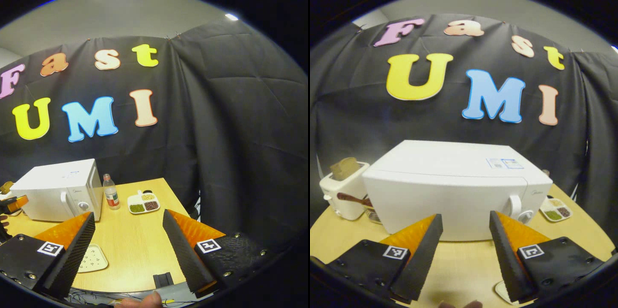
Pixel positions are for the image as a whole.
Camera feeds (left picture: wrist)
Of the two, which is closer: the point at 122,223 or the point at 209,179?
the point at 122,223

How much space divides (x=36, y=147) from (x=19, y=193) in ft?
1.43

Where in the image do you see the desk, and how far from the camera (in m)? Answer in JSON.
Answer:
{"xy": [134, 239], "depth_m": 0.437}

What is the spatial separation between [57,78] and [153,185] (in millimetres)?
1040

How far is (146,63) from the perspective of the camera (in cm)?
80.0

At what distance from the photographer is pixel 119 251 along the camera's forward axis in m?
0.37

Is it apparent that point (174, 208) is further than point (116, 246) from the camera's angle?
Yes

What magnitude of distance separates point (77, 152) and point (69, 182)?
15.60 inches

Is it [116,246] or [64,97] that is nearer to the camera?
[116,246]

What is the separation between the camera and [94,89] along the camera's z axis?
72.4 cm

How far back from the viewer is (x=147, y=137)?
0.92 meters

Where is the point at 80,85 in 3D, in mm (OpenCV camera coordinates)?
(-442, -508, 682)

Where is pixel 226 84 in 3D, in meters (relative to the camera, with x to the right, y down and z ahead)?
(0.435, -0.436, 0.600)

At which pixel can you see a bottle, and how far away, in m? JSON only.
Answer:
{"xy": [110, 197], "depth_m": 0.590}

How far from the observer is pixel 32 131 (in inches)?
24.38

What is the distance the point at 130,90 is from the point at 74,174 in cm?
68.1

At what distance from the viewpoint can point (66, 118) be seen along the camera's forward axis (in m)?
0.70

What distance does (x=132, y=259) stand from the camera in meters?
0.34

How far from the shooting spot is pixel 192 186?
3.270 ft
